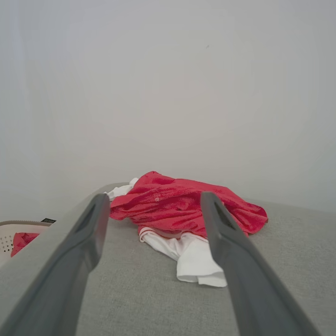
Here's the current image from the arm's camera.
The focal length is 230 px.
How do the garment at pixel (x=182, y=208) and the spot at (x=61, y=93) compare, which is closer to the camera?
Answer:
the garment at pixel (x=182, y=208)
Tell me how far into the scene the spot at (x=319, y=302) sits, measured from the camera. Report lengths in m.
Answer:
about 0.262m
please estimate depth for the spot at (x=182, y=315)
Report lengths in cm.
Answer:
about 25.3cm
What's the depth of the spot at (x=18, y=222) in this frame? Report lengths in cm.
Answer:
about 72.8cm
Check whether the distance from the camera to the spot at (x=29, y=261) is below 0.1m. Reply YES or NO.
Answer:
NO
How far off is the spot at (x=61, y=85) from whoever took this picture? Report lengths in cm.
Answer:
about 68.2cm
